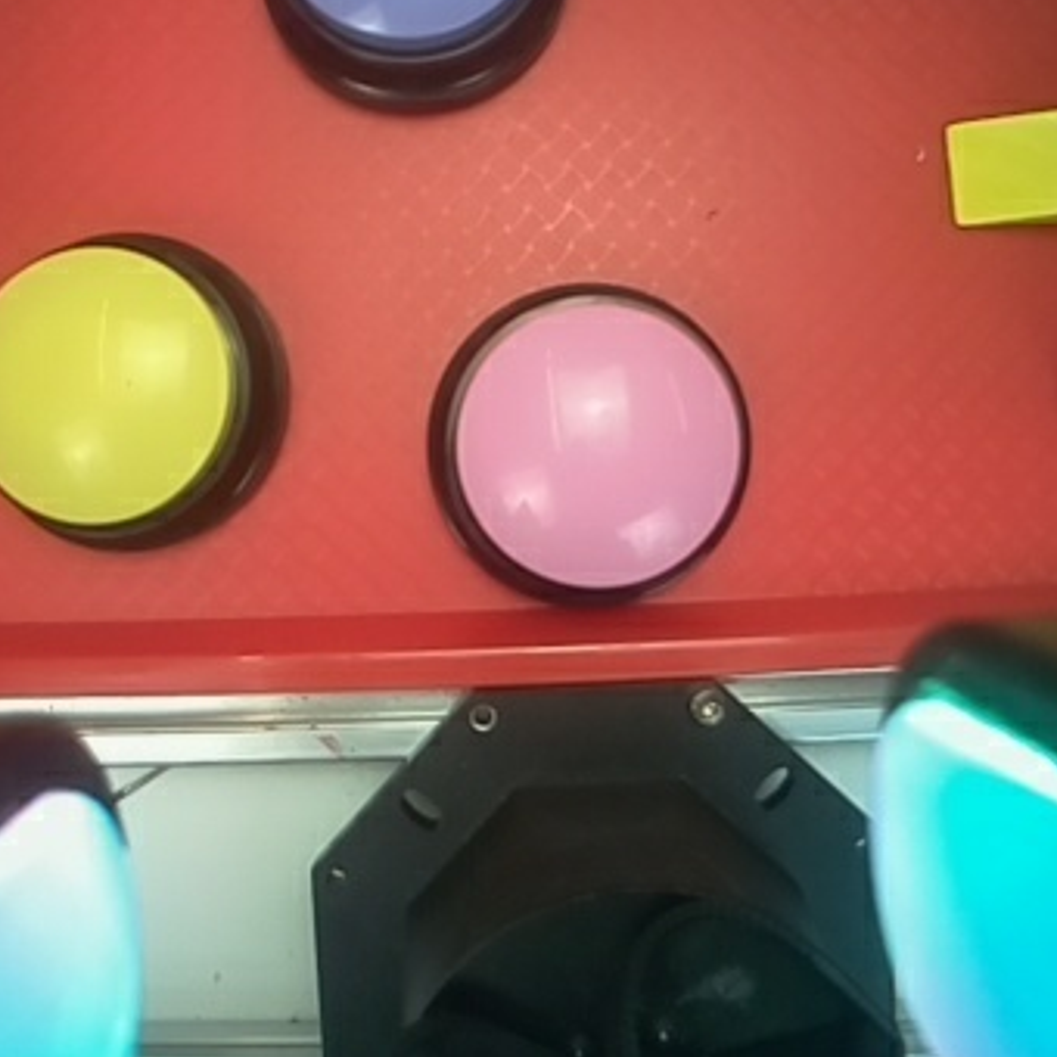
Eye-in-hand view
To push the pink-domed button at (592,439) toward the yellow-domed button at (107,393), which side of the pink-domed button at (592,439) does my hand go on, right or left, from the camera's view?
right

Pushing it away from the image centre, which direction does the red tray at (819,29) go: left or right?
right

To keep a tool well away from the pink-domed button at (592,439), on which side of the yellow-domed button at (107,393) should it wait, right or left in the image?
left

